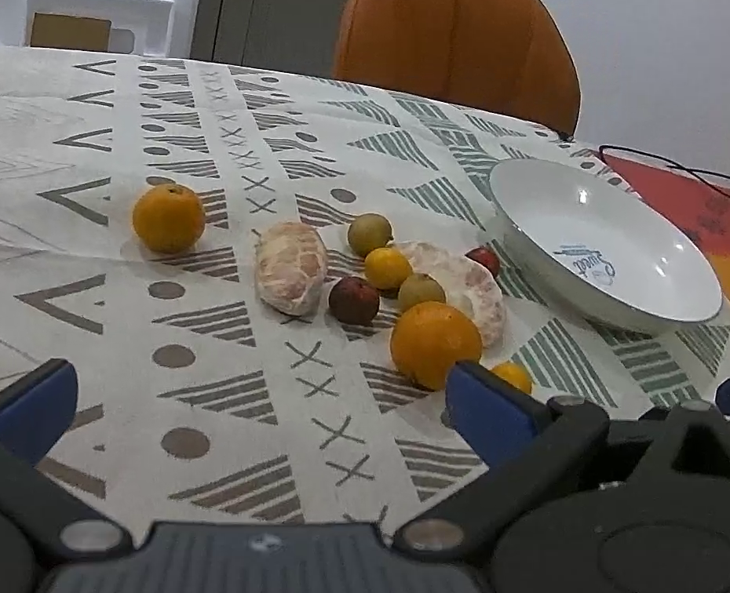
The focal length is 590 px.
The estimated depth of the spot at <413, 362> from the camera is twenty-seven centimetres.
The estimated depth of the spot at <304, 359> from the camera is twenty-seven centimetres.
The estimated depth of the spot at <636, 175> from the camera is seventy centimetres.
